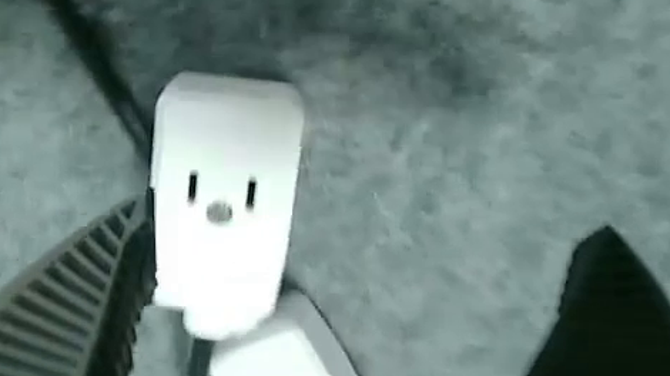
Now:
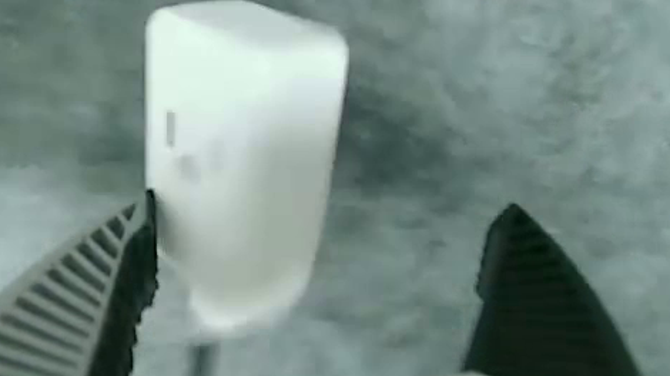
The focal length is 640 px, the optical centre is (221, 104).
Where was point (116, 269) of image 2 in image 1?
on the gripper
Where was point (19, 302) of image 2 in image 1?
on the gripper
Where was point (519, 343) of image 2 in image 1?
on the gripper
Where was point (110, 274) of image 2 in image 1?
on the gripper
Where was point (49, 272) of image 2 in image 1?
on the gripper
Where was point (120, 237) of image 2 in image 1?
on the gripper
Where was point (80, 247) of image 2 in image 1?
on the gripper
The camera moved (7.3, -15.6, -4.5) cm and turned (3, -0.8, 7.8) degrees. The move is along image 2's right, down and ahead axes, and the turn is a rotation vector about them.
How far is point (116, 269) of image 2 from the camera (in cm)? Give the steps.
Same point in image 1: it moves with the camera, so can't triangulate
Estimated depth ~ 10.2 cm
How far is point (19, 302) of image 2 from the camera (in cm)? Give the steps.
Same point in image 1: it moves with the camera, so can't triangulate
Estimated depth ~ 9.5 cm
